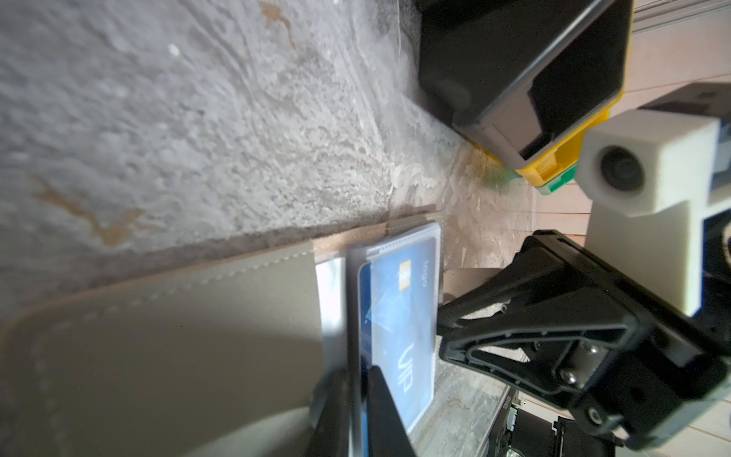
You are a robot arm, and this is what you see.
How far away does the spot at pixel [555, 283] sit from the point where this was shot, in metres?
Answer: Around 0.146 m
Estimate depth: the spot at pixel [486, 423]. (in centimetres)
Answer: Around 34.0 cm
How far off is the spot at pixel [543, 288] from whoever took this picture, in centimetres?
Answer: Around 14.7 cm
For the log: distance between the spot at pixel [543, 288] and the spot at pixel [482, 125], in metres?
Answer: Around 0.098 m
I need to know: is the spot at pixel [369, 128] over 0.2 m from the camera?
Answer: No
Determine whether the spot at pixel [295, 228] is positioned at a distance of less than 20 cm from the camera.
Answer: Yes
